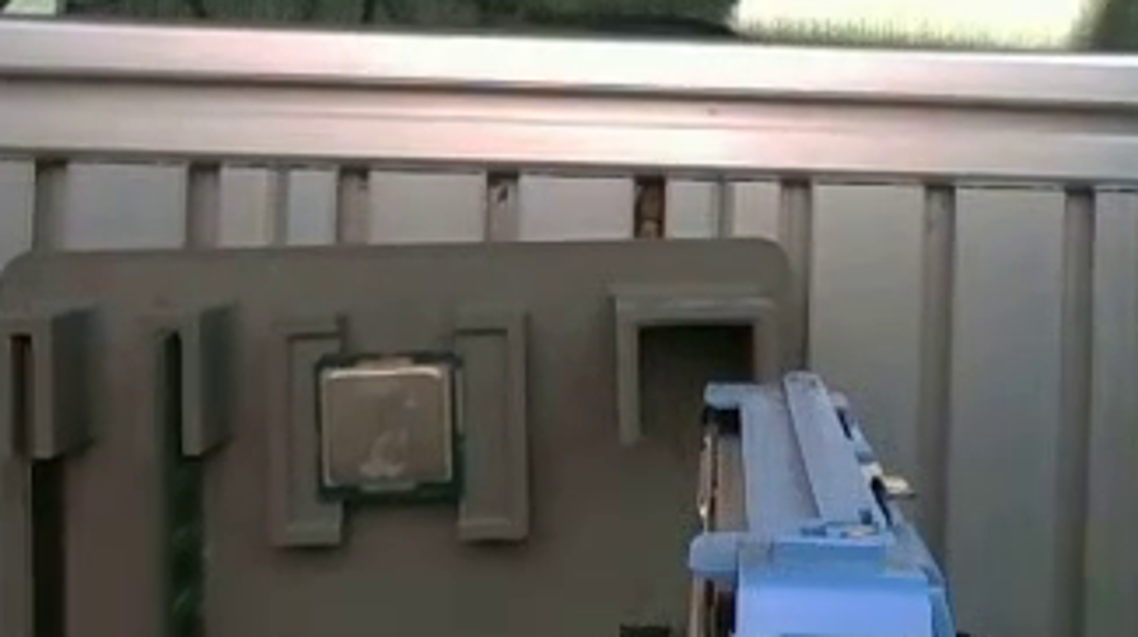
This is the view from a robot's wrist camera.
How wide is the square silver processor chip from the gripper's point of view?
34 mm.
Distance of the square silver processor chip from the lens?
352 mm.
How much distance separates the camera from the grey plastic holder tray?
359 mm.
